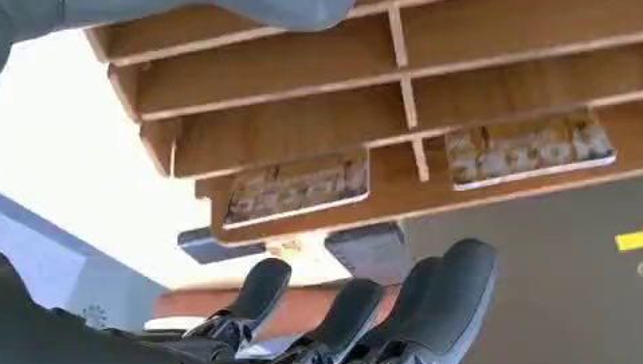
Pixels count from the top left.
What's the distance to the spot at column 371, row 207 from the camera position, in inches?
Approximately 9.5 inches
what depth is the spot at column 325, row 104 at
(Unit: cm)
Approximately 24.2 centimeters
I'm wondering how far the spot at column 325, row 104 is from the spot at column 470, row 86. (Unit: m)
Approximately 0.058 meters
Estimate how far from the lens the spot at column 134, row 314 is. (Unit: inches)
Approximately 60.3 inches
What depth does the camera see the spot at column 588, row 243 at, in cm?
Approximately 37.0 centimeters
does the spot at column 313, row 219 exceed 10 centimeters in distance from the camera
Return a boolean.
True
